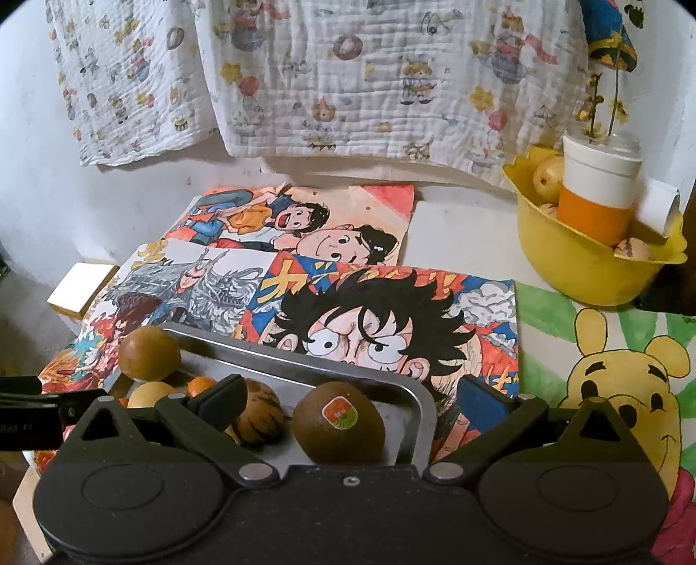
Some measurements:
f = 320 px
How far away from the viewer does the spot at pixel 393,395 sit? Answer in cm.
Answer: Maybe 23.9cm.
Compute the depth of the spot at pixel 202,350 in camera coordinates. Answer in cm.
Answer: About 29.0cm.
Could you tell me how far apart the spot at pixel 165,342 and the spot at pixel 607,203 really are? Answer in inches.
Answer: Roughly 16.5in.
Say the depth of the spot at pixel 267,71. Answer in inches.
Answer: Maybe 12.6in.
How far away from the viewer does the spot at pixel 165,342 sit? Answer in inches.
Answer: The spot at pixel 165,342 sits about 10.1in away.
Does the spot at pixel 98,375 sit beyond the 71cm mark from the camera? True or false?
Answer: false
